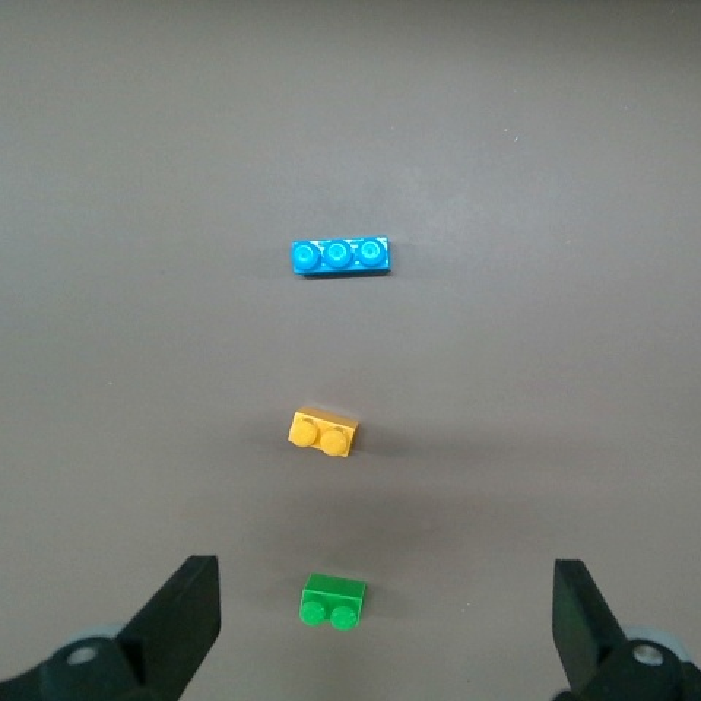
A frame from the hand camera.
Would a line sliding down from the top of the photo reach the blue brick at pixel (330, 256) before the yellow block at pixel (319, 430)?
yes

If someone wants to set a spoon beside the yellow block at pixel (319, 430) on the same side as the gripper, which side, left or right, in the camera's view should they use?
right

Suppose a hand presses on the camera-view left side of the yellow block at pixel (319, 430) and shoves it sideways; will the yellow block at pixel (319, 430) go toward the gripper or away from the gripper?
toward the gripper

